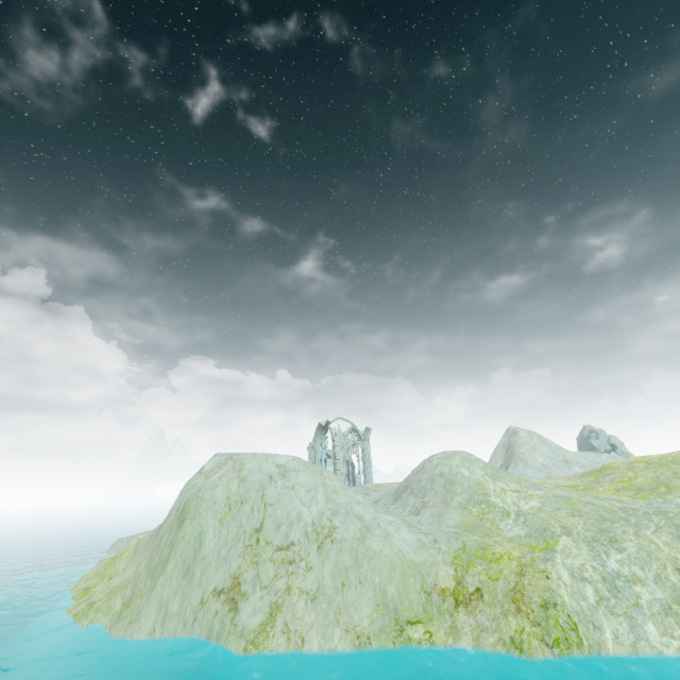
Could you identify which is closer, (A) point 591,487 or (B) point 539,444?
(A) point 591,487

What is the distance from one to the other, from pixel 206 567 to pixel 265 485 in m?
4.97

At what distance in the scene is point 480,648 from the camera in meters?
13.3

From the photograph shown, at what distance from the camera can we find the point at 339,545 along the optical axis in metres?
17.7

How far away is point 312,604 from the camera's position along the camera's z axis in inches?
623

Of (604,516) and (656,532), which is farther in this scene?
(604,516)

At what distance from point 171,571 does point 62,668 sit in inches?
231

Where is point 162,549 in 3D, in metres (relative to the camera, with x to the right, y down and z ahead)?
(-10.42, 12.29, 19.91)

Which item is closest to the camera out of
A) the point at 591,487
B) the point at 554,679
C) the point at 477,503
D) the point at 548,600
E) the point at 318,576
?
the point at 554,679

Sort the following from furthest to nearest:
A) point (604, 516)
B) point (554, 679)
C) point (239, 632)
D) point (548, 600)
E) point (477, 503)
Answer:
point (477, 503)
point (604, 516)
point (239, 632)
point (548, 600)
point (554, 679)

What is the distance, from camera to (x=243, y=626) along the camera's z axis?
602 inches

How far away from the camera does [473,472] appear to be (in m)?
23.7

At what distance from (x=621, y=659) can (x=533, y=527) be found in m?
6.22

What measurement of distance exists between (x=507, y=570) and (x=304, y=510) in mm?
10516

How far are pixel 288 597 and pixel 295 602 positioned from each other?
1.48 feet

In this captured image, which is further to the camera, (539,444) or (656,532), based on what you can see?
(539,444)

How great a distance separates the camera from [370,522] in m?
18.8

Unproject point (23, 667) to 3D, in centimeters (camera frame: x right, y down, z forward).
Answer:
(-1531, 1588, 1647)

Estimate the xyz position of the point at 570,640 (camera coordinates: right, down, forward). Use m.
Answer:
(8.69, 11.34, 12.84)

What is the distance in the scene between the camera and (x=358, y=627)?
47.9ft

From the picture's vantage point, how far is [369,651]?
45.3ft

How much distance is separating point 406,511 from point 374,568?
759 centimetres

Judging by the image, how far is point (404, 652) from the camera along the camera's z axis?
13.7m
